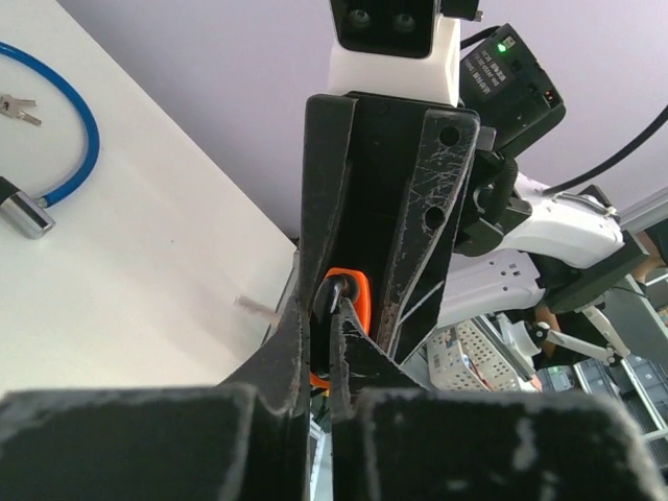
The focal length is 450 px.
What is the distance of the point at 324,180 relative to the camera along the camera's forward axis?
187 millimetres

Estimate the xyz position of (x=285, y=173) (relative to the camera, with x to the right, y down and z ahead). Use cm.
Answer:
(-8.4, -13.2, 77.3)

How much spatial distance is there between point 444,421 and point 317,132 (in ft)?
0.545

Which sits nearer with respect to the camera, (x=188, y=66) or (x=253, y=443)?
(x=253, y=443)

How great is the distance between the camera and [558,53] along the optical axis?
25.14 inches

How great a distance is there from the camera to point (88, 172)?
1.629 ft

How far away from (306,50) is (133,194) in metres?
0.332

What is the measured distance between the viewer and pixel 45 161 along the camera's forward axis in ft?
1.534

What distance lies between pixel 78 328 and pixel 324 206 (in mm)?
326

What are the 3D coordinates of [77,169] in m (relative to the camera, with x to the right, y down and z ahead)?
(-0.288, -0.091, 0.496)

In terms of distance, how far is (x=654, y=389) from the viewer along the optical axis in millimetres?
3755

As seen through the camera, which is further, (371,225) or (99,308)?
(99,308)

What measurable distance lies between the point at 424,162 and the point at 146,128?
562 millimetres

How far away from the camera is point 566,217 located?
0.393 m

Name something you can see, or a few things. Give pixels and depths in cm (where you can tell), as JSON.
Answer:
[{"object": "orange lock", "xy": [362, 299]}, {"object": "key", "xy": [9, 106], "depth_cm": 46.6}]

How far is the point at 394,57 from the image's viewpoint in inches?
7.61

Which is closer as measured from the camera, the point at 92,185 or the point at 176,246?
the point at 92,185

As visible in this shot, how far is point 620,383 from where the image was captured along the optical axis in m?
3.981
